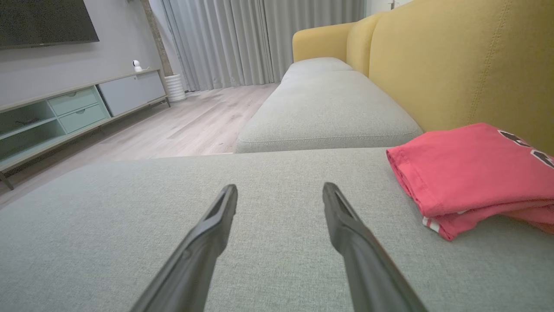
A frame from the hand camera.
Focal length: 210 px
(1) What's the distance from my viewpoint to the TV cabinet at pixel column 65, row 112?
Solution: approx. 167.1 cm
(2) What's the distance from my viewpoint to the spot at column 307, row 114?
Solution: approx. 67.1 cm
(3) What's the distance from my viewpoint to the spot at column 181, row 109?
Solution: approx. 267.7 cm
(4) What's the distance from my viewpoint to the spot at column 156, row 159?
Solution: approx. 52.4 cm
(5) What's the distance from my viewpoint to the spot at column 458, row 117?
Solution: approx. 49.5 cm
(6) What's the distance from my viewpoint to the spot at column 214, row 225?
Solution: approx. 8.1 cm
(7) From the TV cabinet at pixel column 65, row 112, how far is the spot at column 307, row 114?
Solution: approx. 210.5 cm
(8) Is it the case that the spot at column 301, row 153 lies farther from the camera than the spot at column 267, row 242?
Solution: yes
